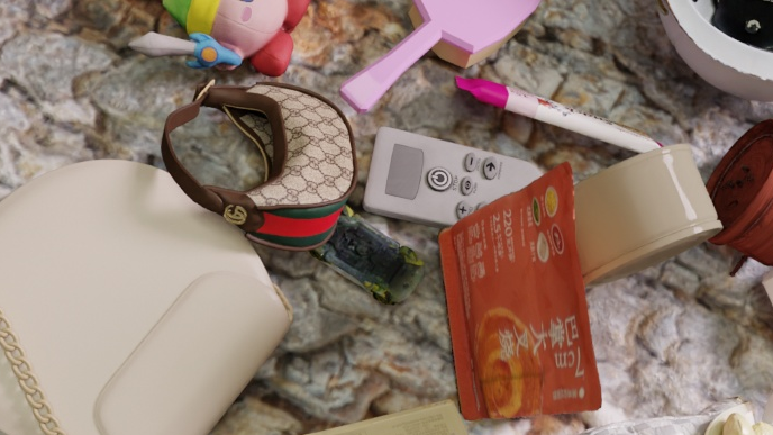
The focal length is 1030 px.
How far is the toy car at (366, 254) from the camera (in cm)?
82.8
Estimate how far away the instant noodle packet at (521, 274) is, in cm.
75.0
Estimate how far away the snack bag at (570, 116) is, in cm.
89.5
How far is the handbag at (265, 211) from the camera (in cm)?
78.1
